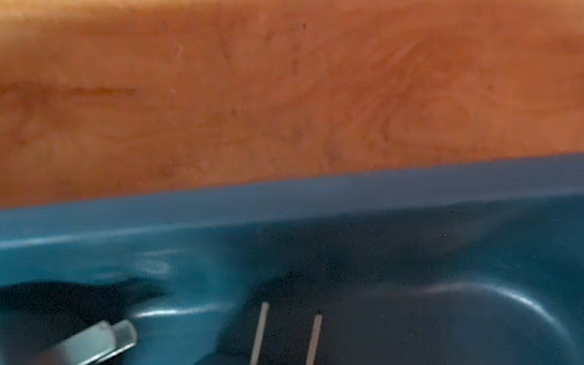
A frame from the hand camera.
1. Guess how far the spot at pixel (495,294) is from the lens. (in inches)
5.0 in
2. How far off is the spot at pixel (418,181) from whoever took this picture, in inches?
2.7 in
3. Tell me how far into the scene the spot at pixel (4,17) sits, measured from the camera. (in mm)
150 mm
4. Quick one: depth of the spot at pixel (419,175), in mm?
69 mm
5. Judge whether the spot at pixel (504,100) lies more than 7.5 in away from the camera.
no
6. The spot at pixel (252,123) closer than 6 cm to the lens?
no
